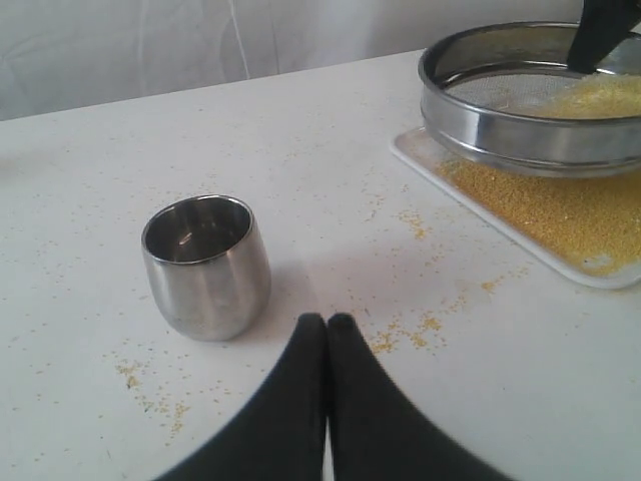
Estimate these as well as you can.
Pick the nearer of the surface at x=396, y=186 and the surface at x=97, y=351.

Pretty sure it's the surface at x=97, y=351.

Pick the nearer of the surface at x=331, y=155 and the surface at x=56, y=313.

Pretty sure it's the surface at x=56, y=313.

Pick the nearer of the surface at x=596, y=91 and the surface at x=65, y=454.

Pretty sure it's the surface at x=65, y=454.

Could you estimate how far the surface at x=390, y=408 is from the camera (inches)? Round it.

Approximately 3 inches.

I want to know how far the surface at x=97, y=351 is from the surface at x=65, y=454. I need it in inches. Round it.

About 3 inches, straight-line.

